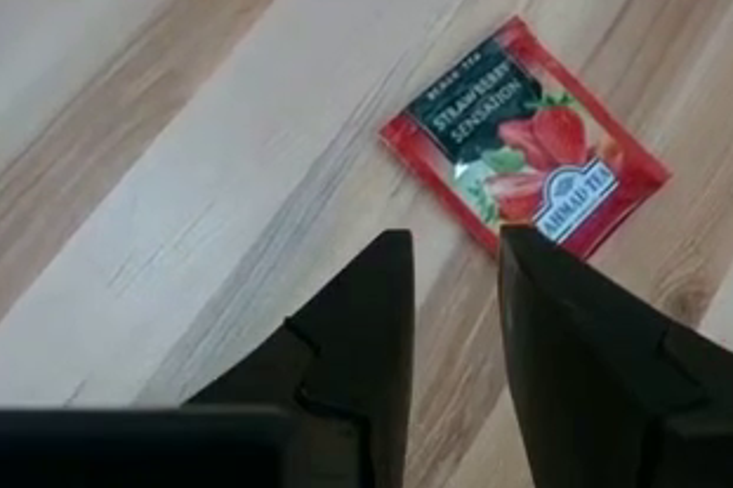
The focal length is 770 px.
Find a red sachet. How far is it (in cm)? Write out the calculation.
Position in the image: (510, 140)
Edge pixels: (445, 74), (604, 239)
Size in the image = sqrt((604 - 445)**2 + (239 - 74)**2) = 229 px
Physical size ~ 7.4 cm
Depth = focal length * physical size / size in the image = 770 * 7.4 / 229 = 24.9 cm
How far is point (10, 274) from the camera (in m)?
0.219
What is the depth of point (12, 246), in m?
0.222
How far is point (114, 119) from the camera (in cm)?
23.7
